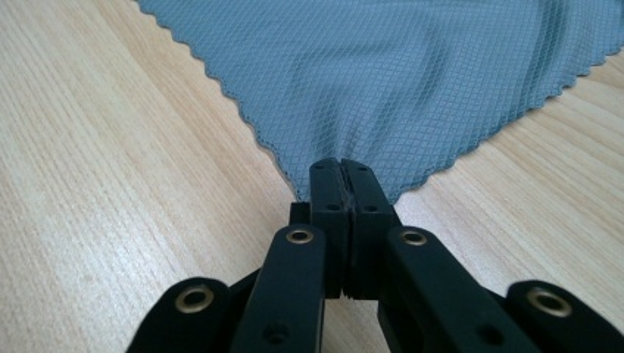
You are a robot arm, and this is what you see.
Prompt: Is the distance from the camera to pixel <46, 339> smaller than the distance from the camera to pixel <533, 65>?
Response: yes

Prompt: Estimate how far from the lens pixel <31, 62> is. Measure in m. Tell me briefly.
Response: Around 0.14 metres.

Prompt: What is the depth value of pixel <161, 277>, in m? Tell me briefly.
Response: About 0.10 metres from the camera.

